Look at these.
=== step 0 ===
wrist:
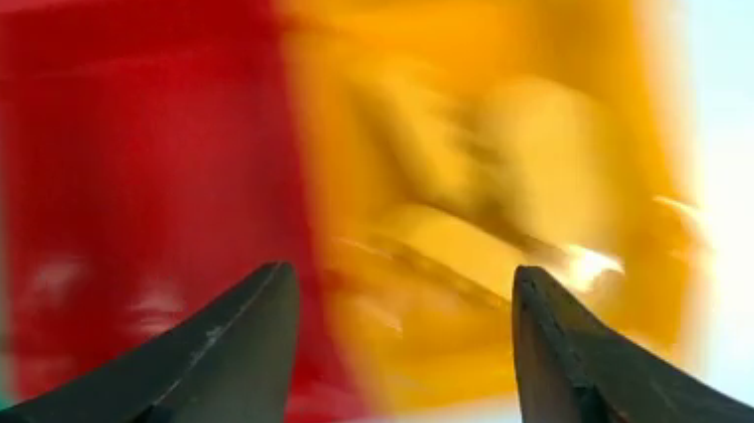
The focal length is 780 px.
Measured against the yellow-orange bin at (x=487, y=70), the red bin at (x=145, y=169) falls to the left in the image.
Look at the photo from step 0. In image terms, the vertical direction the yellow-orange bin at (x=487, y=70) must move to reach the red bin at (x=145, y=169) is down.
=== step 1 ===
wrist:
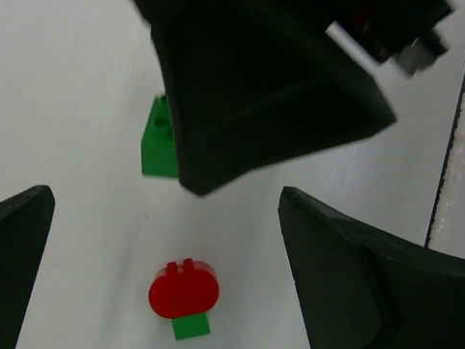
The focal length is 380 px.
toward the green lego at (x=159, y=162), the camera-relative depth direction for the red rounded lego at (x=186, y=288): closer
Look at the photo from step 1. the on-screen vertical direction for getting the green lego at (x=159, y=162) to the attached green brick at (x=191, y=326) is down
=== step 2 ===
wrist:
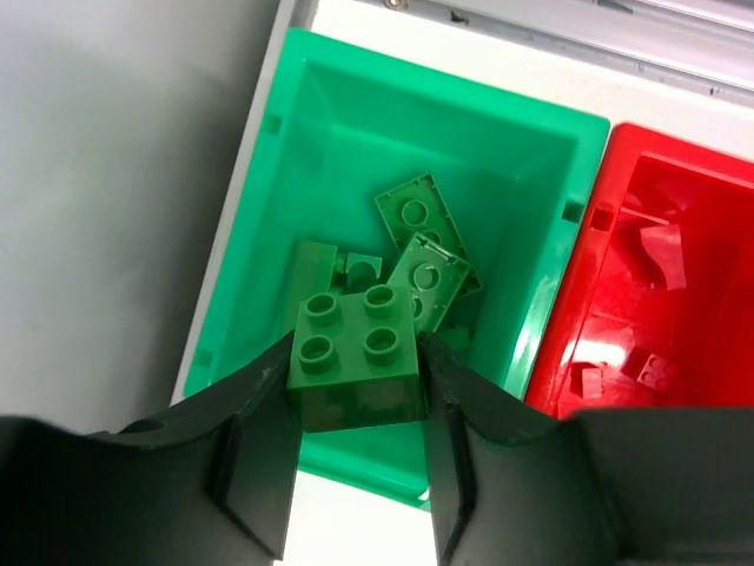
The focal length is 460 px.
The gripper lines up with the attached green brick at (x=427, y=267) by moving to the right.
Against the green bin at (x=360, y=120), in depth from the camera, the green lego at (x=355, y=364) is closer.
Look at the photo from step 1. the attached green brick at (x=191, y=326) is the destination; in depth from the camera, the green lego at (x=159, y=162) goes farther
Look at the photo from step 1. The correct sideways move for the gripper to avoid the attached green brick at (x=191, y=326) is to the left.
